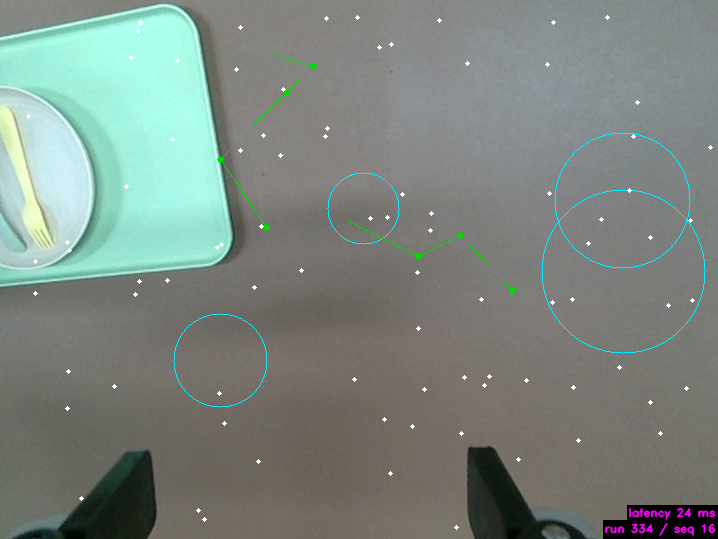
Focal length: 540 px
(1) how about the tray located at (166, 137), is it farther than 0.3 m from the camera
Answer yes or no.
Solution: yes
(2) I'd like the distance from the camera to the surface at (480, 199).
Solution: That's 0.521 m.
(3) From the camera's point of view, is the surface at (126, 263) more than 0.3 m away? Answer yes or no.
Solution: yes
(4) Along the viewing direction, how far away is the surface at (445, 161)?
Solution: The camera is 0.519 m from the surface at (445, 161).
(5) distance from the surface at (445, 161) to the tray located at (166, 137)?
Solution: Around 0.290 m, point to point.
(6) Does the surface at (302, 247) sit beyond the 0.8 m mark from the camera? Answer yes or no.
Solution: no
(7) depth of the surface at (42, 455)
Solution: 0.679 m.
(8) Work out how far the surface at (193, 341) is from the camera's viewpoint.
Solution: 0.606 m from the camera.
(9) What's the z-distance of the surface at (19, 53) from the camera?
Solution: The camera is 0.554 m from the surface at (19, 53).
